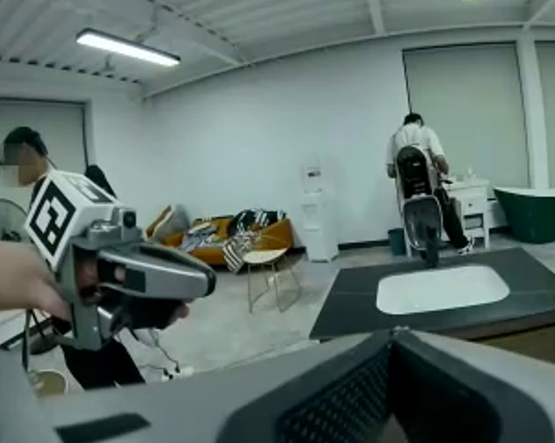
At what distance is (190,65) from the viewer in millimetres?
4188

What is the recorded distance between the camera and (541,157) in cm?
234.1

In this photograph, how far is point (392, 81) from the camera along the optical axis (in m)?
3.05

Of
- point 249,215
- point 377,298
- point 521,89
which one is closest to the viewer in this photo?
point 377,298

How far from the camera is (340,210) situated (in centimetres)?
370.7

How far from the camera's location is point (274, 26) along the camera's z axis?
3080 mm

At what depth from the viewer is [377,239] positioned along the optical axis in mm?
3569

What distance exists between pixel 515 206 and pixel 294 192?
2876 millimetres

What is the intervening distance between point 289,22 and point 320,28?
0.43 m

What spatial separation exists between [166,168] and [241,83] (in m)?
1.93

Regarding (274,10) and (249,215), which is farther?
(249,215)

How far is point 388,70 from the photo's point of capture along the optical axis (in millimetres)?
3037

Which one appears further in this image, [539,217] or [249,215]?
[249,215]

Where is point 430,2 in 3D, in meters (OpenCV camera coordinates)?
(1.530, -2.532, 2.273)

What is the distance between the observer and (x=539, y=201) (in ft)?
6.65

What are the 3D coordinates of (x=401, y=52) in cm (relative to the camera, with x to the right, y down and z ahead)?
(142.8, -217.7, 291.0)

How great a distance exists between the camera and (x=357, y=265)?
3.25 meters

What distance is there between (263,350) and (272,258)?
2.884 ft

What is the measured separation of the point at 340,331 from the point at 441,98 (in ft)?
11.09

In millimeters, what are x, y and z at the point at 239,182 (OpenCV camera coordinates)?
(-565, -562, 4300)

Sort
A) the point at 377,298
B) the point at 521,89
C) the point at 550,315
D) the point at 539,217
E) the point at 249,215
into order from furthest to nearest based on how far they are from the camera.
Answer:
the point at 249,215, the point at 521,89, the point at 539,217, the point at 377,298, the point at 550,315

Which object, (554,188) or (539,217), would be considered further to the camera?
(554,188)

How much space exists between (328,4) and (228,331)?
11.156ft
